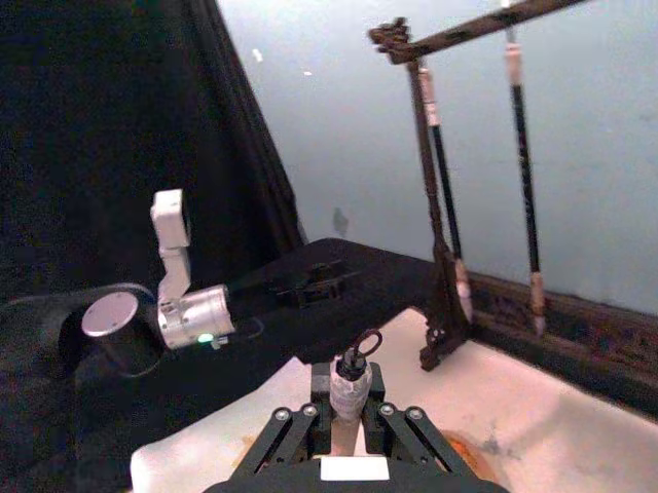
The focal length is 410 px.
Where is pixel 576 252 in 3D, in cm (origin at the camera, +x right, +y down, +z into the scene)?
(31.2, 0.7, 50.2)

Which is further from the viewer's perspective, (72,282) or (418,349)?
(72,282)

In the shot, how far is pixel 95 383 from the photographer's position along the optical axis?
0.67m

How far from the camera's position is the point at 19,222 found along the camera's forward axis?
78.3cm

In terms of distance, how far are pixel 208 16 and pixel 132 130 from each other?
1.092 ft

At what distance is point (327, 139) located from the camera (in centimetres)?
84.9

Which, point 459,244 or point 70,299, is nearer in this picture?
point 459,244

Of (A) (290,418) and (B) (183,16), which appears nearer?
(A) (290,418)

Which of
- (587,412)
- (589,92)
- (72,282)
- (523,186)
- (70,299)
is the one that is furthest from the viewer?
(72,282)

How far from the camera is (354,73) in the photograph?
2.280 feet

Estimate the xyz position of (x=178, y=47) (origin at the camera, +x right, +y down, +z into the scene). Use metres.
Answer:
(-0.346, -0.466, 0.938)

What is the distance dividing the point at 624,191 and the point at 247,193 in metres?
0.84

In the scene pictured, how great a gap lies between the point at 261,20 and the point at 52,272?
2.239ft

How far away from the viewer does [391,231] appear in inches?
31.79

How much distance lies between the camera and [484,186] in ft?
1.88

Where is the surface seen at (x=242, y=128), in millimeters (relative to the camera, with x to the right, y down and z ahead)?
(-213, -299, 1021)

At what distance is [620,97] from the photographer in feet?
1.29

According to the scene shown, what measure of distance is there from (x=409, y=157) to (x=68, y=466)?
0.92 m

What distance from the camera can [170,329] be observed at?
1.418 feet

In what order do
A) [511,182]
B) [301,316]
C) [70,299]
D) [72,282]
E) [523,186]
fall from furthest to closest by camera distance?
1. [72,282]
2. [301,316]
3. [511,182]
4. [70,299]
5. [523,186]

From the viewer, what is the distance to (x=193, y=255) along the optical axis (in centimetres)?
100.1

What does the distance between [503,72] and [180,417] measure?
0.59 m

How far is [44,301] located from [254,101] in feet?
2.39
